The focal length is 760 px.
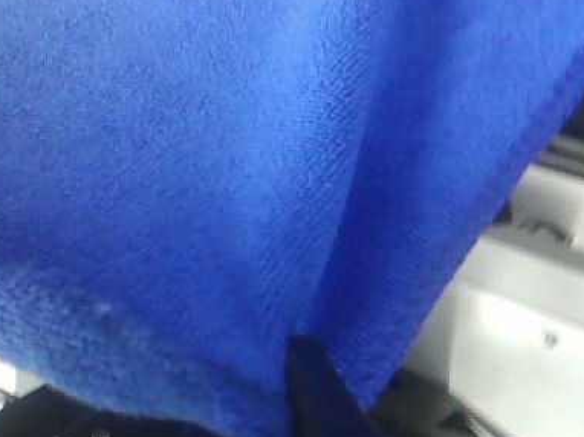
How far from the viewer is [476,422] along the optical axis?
0.465 m

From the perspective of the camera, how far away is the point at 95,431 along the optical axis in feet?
1.236

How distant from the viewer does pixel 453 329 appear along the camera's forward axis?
1.701 feet

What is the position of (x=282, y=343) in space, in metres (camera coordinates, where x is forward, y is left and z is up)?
(0.114, 0.001, -0.019)

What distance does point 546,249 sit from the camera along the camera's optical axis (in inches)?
19.03

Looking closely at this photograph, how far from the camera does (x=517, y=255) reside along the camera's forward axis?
48.3 centimetres

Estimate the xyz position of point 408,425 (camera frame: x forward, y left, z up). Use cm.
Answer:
(42.3, -6.4, -11.3)

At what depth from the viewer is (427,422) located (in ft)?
1.433

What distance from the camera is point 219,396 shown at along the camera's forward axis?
9.7 centimetres

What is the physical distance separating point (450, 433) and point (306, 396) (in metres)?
0.357

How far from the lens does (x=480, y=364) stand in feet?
1.689

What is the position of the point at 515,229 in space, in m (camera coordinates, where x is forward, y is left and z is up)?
(0.497, -0.144, -0.007)

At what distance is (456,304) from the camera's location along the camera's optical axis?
511 mm
